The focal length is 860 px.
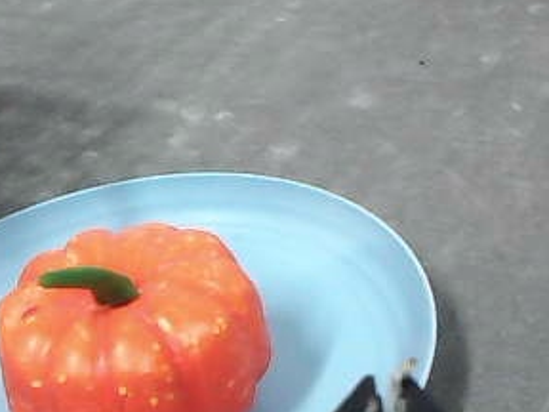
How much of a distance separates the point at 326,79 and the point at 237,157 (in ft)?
0.303

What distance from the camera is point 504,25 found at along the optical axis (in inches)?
20.77

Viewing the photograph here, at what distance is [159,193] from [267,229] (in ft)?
0.165

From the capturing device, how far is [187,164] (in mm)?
433

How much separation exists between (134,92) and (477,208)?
0.751 ft

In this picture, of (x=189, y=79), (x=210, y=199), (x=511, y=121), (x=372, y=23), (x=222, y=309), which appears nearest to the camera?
(x=222, y=309)

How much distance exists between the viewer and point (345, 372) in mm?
292

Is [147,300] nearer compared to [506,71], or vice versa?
[147,300]

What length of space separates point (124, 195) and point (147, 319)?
133mm

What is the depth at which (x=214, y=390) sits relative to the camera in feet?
0.819

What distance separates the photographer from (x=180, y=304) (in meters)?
0.251

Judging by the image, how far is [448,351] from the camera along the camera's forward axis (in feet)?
0.973

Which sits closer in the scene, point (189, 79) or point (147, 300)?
point (147, 300)

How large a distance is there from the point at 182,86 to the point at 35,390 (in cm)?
28.8

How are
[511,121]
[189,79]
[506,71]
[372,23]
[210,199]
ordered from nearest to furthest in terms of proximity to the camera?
[210,199], [511,121], [506,71], [189,79], [372,23]

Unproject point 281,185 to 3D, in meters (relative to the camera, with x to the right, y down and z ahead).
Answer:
(0.003, -0.008, 0.358)

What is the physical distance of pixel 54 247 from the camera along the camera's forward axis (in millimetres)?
363

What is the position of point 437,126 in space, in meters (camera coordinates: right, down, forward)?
(0.083, -0.041, 0.432)

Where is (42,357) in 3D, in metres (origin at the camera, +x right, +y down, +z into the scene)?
(-0.063, 0.042, 0.245)

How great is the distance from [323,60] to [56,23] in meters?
0.205

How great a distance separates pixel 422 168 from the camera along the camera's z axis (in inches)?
15.76

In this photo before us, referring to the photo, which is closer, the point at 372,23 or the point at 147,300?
the point at 147,300

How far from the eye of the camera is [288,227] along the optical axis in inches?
13.90
